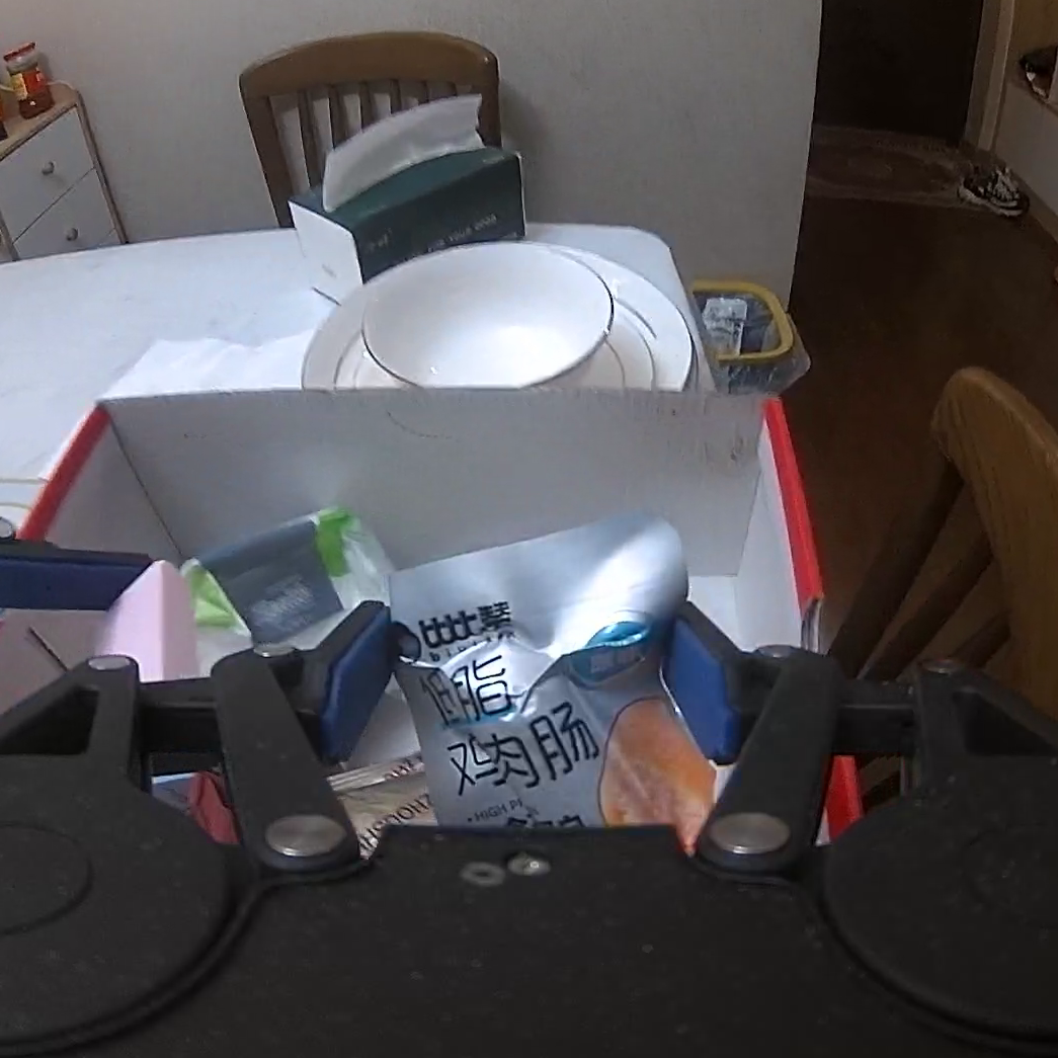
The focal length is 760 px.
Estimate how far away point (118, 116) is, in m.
1.144
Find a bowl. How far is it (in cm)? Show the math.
Pixel: (482, 314)
Edges: (363, 315), (613, 315)
Apparent size = 613 - 363 = 250 px
Actual size ≈ 11.7 cm
Distance from the camera = focal length · actual size / apparent size = 760 · 11.7 / 250 = 35.6 cm
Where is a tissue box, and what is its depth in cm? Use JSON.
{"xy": [454, 199], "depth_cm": 49.3}
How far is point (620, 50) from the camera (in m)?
1.055
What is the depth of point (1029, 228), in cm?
207.3
